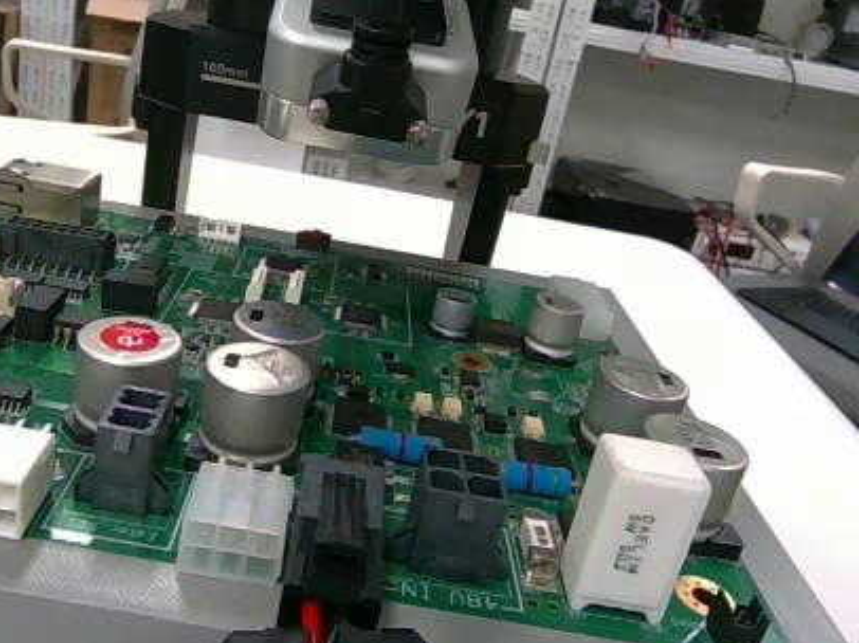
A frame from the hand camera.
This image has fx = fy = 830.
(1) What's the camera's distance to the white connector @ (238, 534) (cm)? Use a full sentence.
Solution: From where the picture was taken, the white connector @ (238, 534) is about 11.3cm away.
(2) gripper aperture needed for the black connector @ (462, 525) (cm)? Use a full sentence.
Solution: To fit around the black connector @ (462, 525), the fingers should spread 1.4cm.
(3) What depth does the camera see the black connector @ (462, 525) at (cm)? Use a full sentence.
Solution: In camera coordinates, the black connector @ (462, 525) has a depth of 11.9cm.
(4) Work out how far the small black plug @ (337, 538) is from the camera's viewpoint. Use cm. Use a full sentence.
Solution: In camera coordinates, the small black plug @ (337, 538) has a depth of 11.4cm.
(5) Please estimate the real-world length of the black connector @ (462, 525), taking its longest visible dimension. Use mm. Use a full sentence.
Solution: The object referred to as the black connector @ (462, 525) is roughly 19mm long.
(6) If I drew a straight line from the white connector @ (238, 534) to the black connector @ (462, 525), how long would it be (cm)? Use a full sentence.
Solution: A straight line from the white connector @ (238, 534) to the black connector @ (462, 525) would be 3.2cm long.
